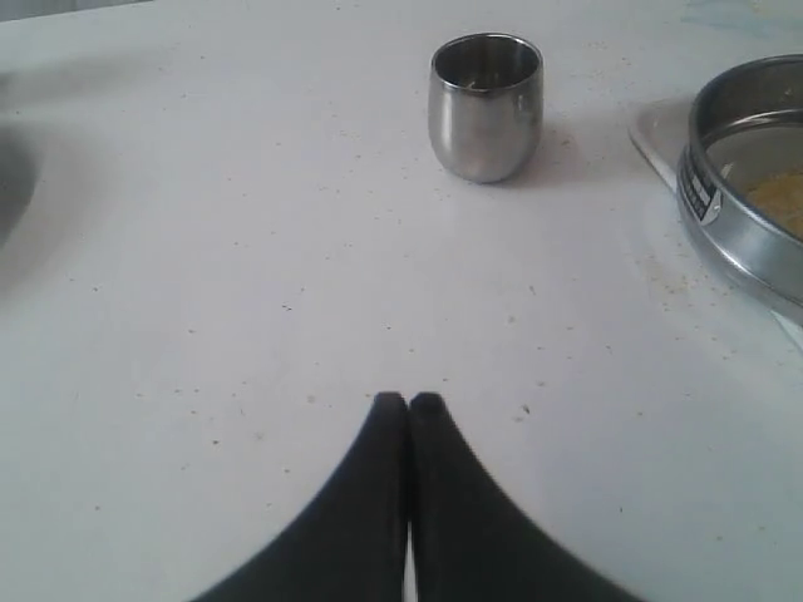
- the cup est. width: 0.074 m
- the tray @ column 654, row 131 → the sieve @ column 740, row 207 length: 0.145 m
- camera-to-sieve distance: 0.306 m
